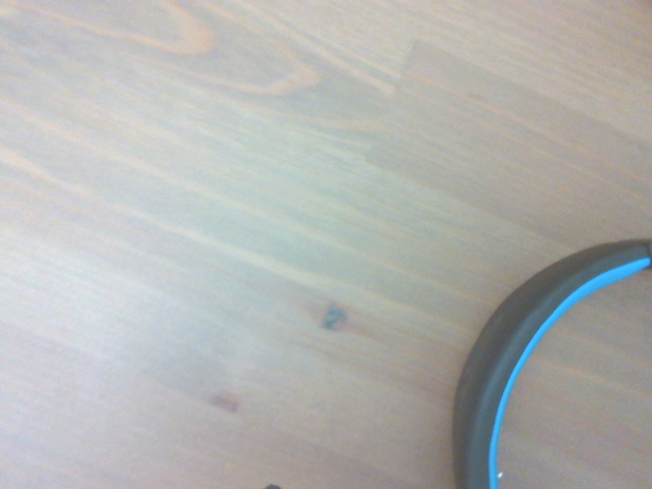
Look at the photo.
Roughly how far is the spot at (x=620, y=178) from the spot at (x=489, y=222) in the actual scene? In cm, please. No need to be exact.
5
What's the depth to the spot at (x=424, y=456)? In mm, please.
213
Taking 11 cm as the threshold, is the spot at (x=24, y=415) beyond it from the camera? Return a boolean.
True
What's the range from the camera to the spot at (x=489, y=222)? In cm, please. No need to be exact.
22
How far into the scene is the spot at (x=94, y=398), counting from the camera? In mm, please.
204
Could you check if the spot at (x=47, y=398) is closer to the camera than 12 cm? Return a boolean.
False
